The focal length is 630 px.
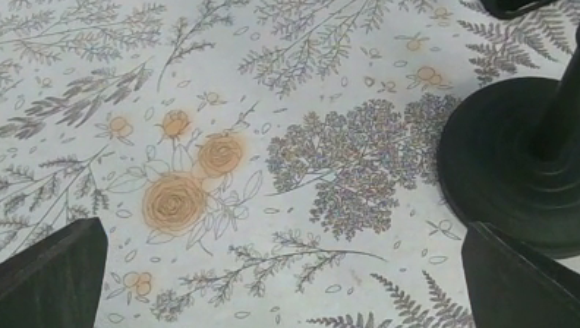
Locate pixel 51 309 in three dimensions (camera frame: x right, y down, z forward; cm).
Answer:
(-4.4, 2.7, 11.6)

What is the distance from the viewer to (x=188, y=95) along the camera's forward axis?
41.7cm

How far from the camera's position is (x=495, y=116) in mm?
369

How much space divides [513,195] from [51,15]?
34.6 centimetres

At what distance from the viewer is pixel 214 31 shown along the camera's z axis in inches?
17.32

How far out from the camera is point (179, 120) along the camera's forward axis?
1.342 feet

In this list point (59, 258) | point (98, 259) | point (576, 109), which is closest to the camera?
point (59, 258)

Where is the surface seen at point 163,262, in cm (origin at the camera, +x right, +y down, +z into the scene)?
(-7.3, 5.7, 36.5)

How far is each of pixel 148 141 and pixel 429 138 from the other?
0.580 feet

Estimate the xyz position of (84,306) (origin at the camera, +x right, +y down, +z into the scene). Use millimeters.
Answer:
(-44, 30, 134)

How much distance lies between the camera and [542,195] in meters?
0.342

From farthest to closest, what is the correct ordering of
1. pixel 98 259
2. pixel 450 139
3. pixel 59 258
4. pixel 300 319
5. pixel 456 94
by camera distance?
pixel 456 94 > pixel 450 139 > pixel 300 319 > pixel 98 259 > pixel 59 258

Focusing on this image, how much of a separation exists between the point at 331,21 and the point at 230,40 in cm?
7.1

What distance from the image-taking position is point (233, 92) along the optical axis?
414 mm

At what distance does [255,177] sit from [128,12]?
6.69 inches

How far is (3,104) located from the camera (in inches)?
16.93

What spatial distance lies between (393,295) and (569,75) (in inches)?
5.67

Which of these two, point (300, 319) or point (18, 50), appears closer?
point (300, 319)

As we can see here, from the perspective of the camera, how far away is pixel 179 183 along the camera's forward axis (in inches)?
15.26

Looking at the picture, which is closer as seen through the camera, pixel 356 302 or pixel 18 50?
pixel 356 302

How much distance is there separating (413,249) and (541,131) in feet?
0.308

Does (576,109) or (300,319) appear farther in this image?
(300,319)

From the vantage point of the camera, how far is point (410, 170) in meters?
0.375
